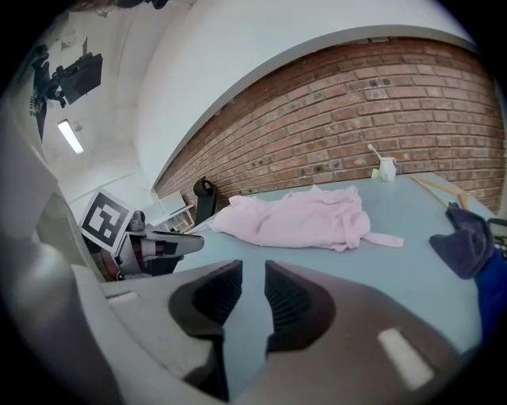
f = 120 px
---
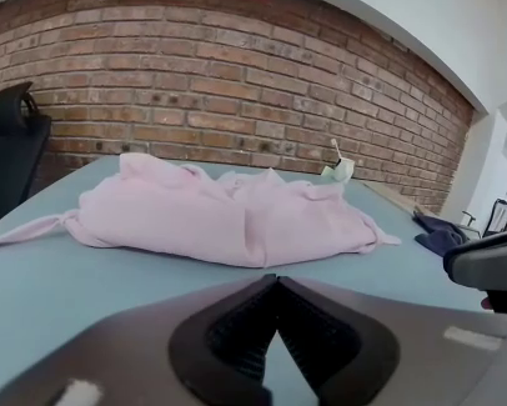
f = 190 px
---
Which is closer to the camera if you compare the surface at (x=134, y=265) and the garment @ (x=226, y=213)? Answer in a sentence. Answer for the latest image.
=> Pretty sure it's the surface at (x=134, y=265).
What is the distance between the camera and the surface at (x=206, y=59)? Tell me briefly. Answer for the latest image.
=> About 0.515 metres.
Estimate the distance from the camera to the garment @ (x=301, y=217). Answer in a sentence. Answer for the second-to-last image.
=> Its depth is about 0.300 metres.
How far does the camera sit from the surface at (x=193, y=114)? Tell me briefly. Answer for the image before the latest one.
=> 0.728 metres, roughly.
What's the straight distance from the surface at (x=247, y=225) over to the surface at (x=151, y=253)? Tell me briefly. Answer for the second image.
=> Around 0.137 metres, point to point.
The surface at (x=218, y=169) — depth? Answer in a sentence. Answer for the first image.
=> Its depth is about 1.019 metres.
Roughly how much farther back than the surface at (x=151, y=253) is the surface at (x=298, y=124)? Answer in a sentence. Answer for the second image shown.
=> It's 0.420 metres deeper.
